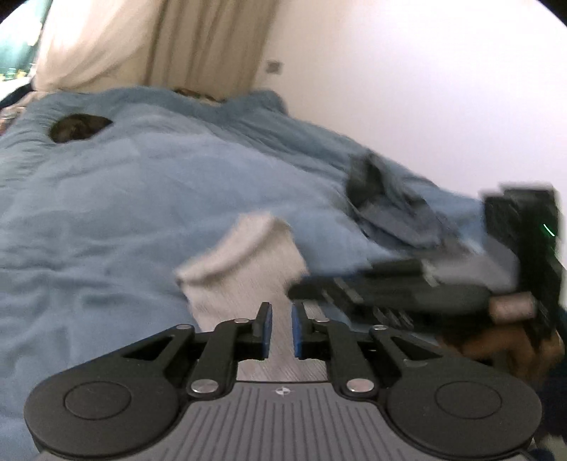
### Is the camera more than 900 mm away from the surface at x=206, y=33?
yes

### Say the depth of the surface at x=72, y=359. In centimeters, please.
15.5 cm

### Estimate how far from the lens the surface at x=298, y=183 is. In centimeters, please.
51.4 cm

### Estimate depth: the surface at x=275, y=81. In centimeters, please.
151.2 cm

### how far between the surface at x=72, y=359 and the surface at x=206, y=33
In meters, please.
1.925 m

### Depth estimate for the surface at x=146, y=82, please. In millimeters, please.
1298 mm

